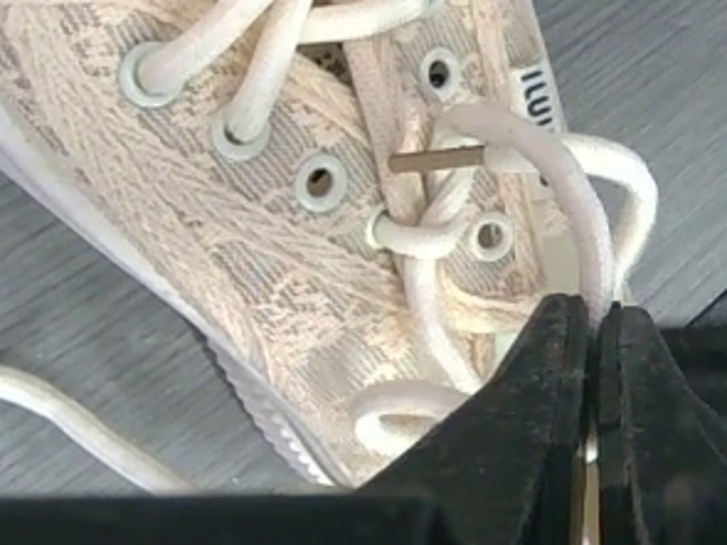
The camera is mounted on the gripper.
What is the depth value of the spot at [639, 454] (centimetres)? I'd say 8.4 cm.
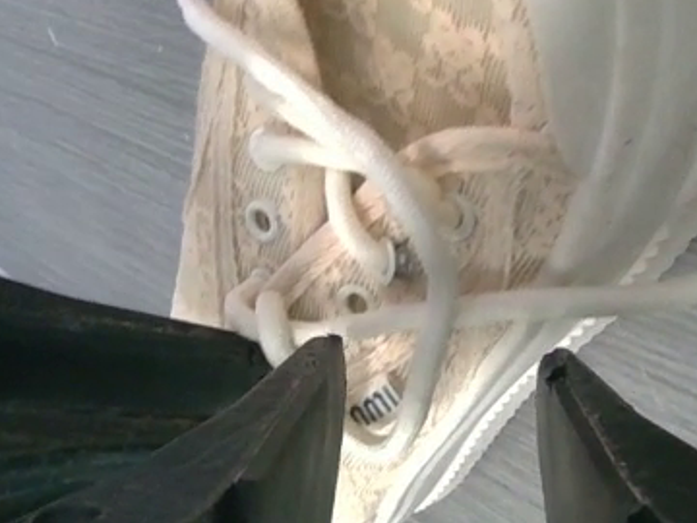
What is the depth value of the spot at [153, 401] (centimetres)? I'd say 16.5 cm.
